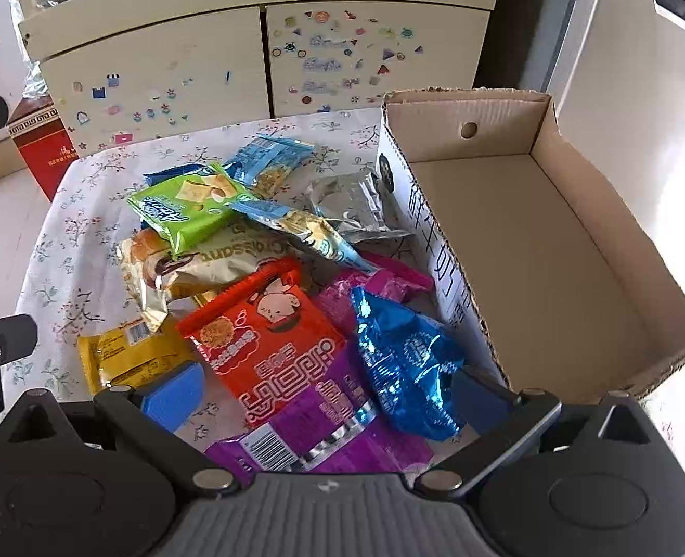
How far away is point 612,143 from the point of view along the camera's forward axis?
12.41 inches

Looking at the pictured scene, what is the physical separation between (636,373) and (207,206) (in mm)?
332

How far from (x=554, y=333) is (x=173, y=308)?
0.869 ft

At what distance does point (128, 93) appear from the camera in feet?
1.11

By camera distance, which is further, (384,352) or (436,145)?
(436,145)

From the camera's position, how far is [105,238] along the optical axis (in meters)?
0.30

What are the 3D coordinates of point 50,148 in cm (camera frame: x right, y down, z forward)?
(-50.7, -22.8, 50.2)

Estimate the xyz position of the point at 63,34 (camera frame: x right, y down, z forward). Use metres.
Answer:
(-0.281, -0.248, 0.254)

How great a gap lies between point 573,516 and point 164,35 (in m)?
0.43

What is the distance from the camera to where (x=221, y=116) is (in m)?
0.40

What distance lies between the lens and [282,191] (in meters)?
0.35

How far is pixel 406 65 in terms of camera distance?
1.237 ft

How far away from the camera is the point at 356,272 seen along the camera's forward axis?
0.25 m

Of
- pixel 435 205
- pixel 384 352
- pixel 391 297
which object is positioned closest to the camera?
pixel 384 352

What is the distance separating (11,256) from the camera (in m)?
0.70

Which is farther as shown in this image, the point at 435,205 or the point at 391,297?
the point at 435,205

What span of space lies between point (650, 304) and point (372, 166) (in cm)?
29.0

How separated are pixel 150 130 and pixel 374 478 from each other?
451 mm

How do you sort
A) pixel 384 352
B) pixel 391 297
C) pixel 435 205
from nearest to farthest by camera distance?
pixel 384 352 < pixel 391 297 < pixel 435 205

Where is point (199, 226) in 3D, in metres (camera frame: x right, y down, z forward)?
(-0.084, -0.031, 0.215)

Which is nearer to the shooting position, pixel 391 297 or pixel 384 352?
pixel 384 352

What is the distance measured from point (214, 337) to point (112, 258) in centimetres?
15.1

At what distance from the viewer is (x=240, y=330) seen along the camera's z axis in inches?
8.44
